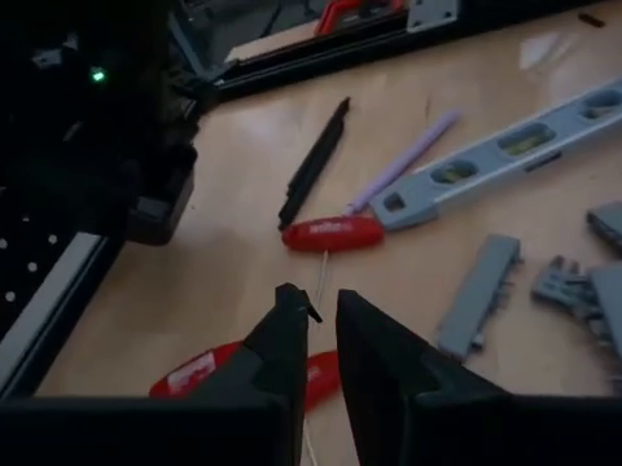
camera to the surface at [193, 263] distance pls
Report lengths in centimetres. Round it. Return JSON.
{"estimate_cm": 37}
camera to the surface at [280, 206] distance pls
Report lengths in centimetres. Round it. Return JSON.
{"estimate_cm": 38}
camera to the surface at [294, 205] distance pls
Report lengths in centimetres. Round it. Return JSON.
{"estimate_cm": 36}
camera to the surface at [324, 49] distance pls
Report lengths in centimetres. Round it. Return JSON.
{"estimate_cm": 54}
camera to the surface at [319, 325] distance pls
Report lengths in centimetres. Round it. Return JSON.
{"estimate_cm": 28}
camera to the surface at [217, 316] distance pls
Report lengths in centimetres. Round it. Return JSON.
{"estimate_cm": 32}
